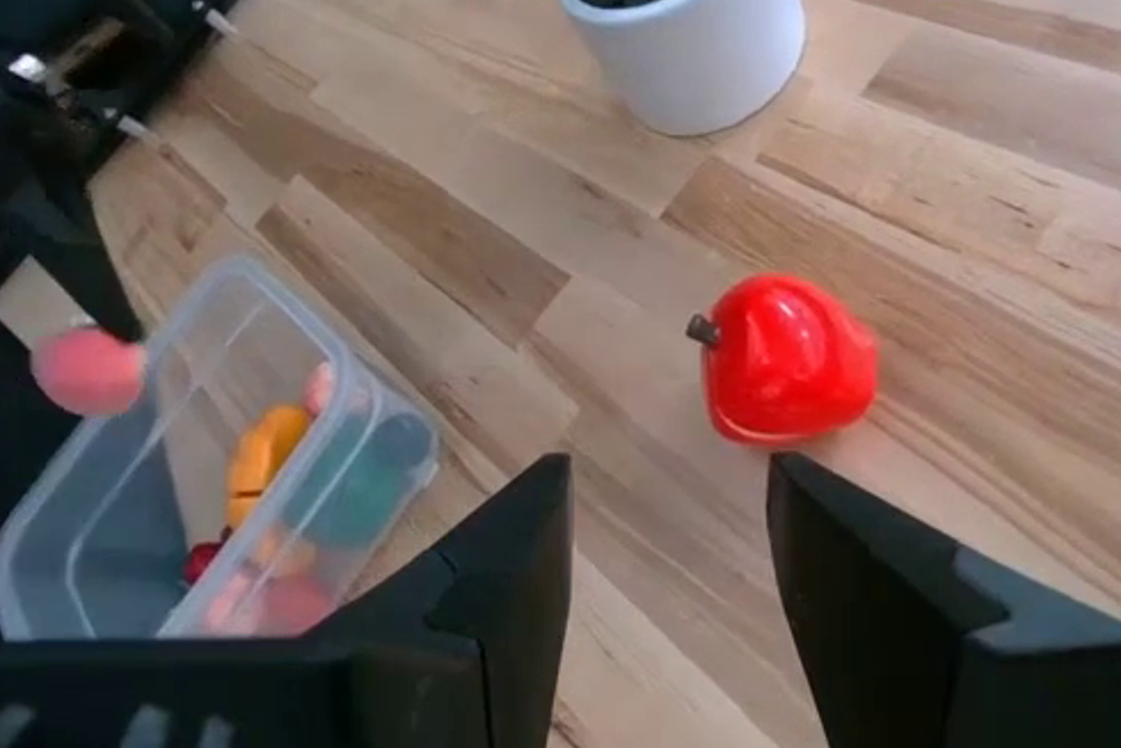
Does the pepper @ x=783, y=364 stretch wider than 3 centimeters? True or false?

true

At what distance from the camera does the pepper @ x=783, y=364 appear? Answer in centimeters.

about 23.5 centimeters

